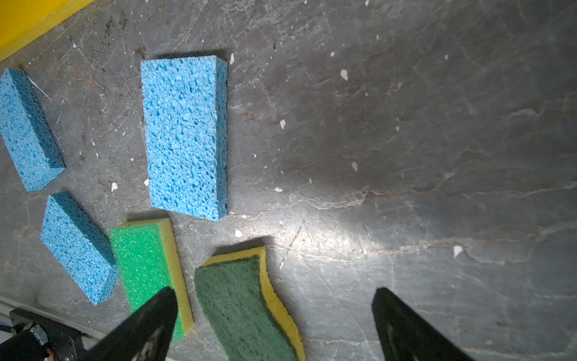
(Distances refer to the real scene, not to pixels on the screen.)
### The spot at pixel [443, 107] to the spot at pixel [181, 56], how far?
195 mm.

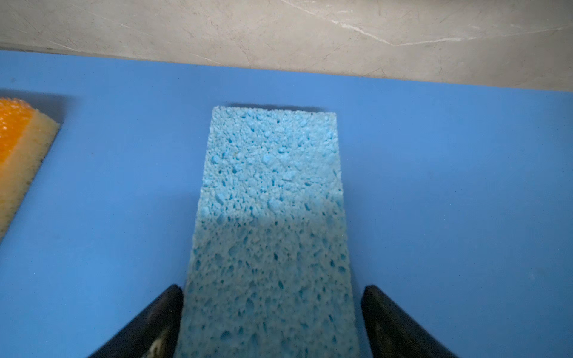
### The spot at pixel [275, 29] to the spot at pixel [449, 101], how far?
249 mm.

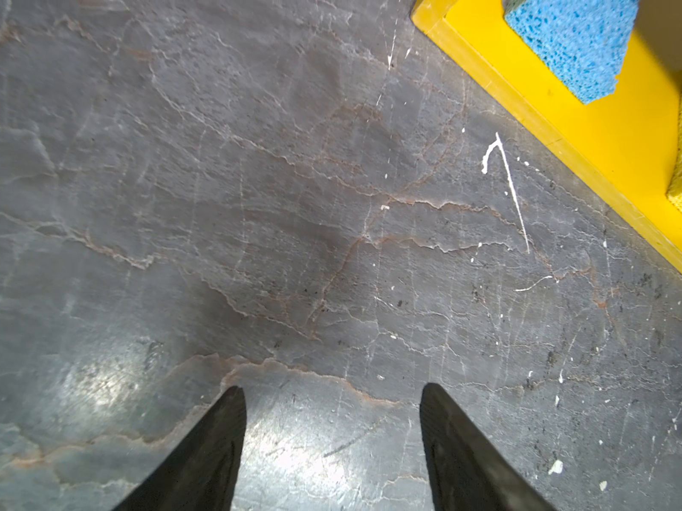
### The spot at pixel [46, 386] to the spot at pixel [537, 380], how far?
237 mm.

